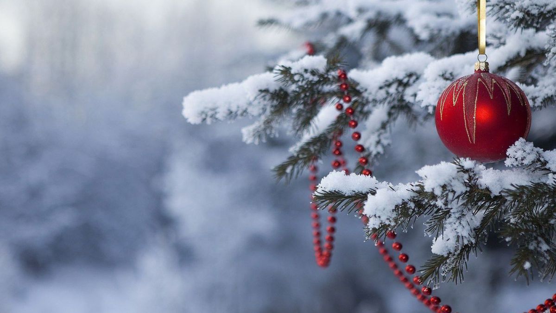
When the spot at 199,113 and the spot at 466,193 are compared by distance to the camera, the closer is the spot at 466,193.
Between the spot at 227,95 and the red christmas ornament at pixel 482,115, the greater distance from the camera belongs to the spot at 227,95.
Along the camera's viewing axis, the spot at 541,260 is 40 centimetres out.
A string stretched from the spot at 541,260 to the red christmas ornament at pixel 482,115 would measure 10 centimetres.
Measured point to point, the spot at 199,113 and the spot at 466,193 are 22 centimetres apart.
